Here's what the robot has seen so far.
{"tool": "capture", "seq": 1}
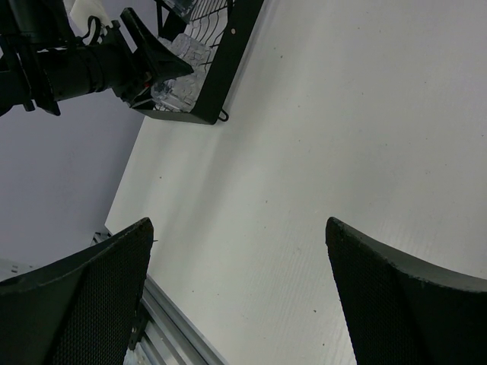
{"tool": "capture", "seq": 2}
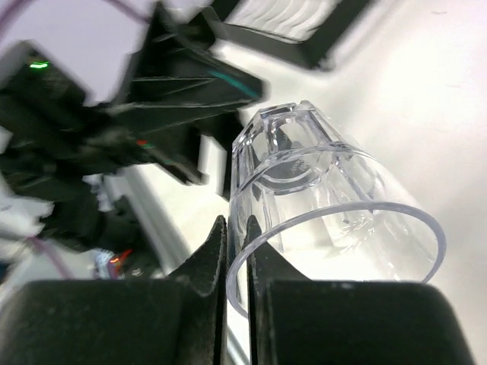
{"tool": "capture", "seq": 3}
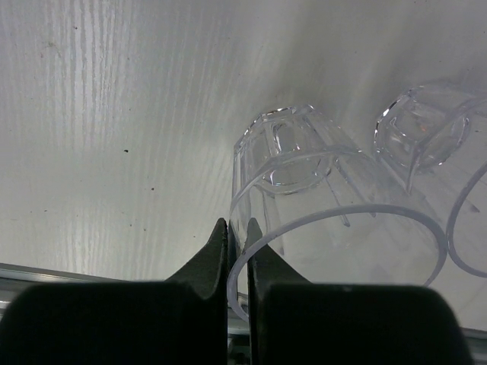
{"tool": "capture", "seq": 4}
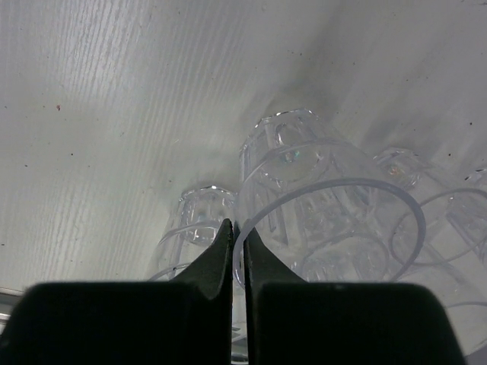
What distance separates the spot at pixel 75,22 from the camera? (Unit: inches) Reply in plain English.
Looks like 6.7 in.
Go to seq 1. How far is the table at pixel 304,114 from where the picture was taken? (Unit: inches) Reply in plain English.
The depth is 15.4 in.
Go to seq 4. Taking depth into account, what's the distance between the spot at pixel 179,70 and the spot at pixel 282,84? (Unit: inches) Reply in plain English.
About 2.7 in.
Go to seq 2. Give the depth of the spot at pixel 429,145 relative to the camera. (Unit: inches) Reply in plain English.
Roughly 11.3 in.
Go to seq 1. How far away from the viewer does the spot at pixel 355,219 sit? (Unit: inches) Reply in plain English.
Around 11.8 in.
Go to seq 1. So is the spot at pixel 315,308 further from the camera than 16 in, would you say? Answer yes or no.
No.
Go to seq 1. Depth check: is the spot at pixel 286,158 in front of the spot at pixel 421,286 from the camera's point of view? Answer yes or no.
No.
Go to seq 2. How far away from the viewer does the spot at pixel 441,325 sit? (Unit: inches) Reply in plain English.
Roughly 1.2 in from the viewpoint.
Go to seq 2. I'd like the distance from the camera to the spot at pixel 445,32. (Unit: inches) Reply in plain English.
The camera is 12.7 in from the spot at pixel 445,32.
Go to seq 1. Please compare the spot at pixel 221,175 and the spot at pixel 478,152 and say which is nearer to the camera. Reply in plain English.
The spot at pixel 478,152.
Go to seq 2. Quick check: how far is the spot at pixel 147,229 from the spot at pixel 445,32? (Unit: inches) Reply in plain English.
Looks like 18.9 in.
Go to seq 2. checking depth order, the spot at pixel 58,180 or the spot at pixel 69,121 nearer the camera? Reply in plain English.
Going with the spot at pixel 69,121.
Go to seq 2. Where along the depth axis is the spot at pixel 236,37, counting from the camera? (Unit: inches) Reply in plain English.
Roughly 19.5 in.
